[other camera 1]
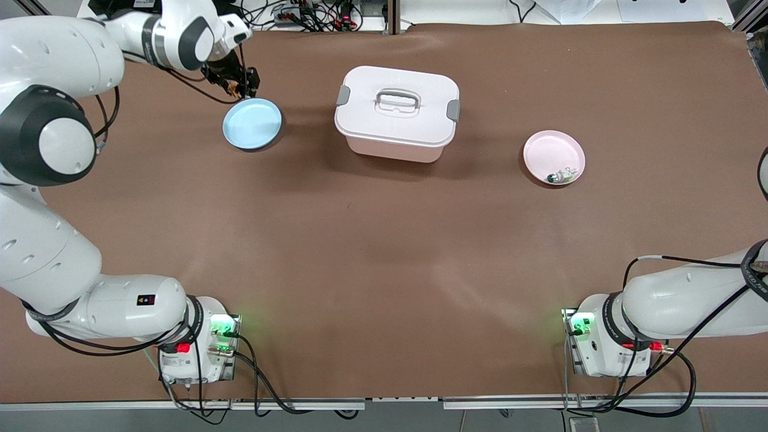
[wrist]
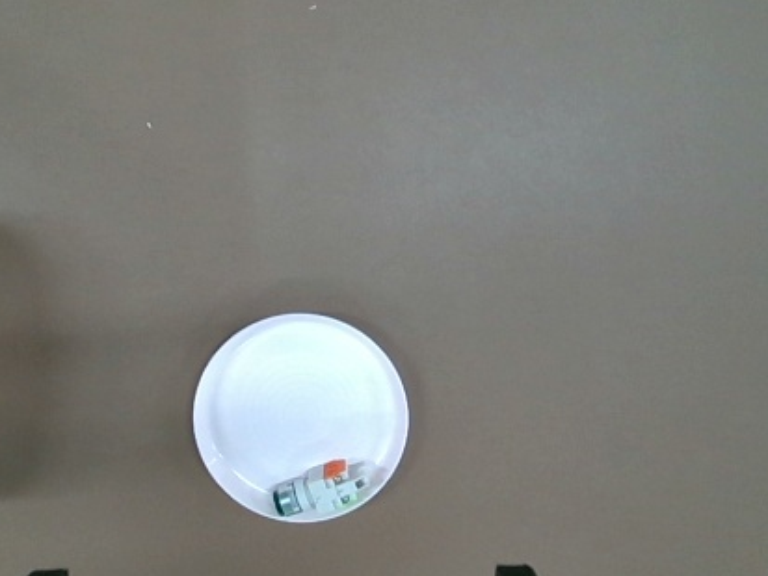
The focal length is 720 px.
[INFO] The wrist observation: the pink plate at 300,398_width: 18 centimeters
